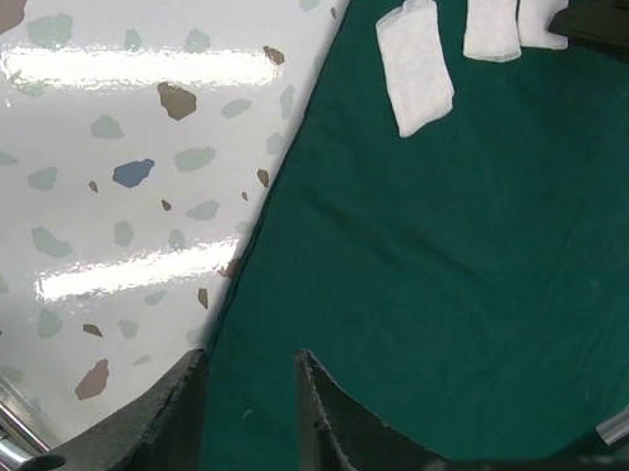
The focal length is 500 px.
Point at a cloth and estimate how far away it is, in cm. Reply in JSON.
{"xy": [418, 83], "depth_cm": 29.1}
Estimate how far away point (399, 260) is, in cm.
32.5
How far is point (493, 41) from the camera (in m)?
0.315
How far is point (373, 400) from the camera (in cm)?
35.1
